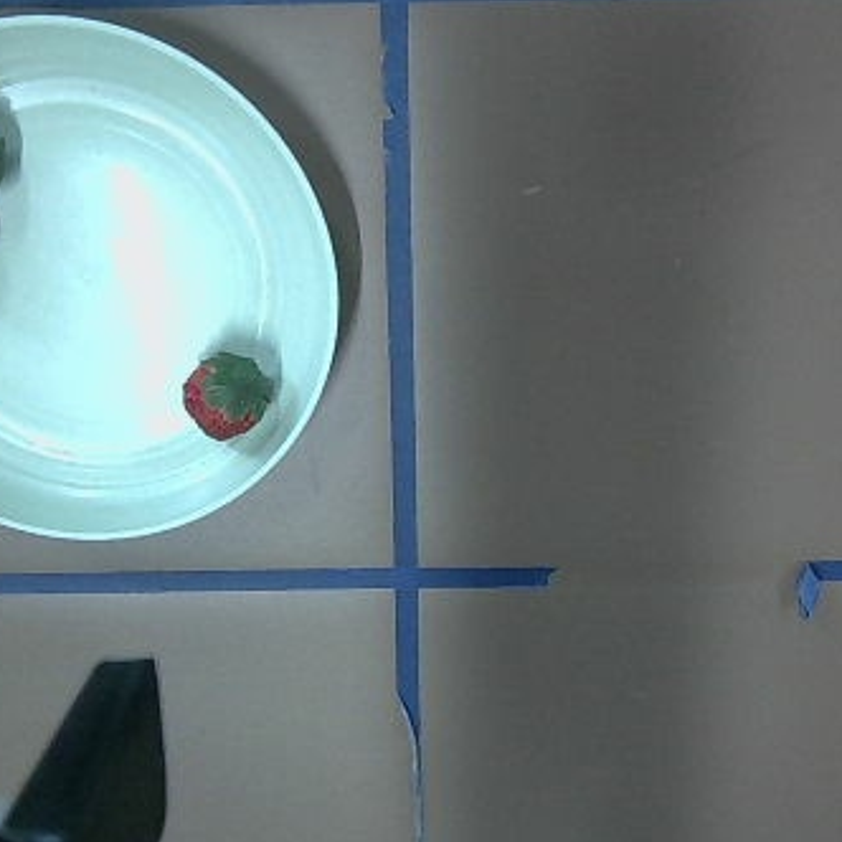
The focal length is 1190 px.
Any idea how wide the single berry is?
Best guess: 0.031 meters.
The single berry is how far from the camera?
It's roughly 0.439 meters from the lens.
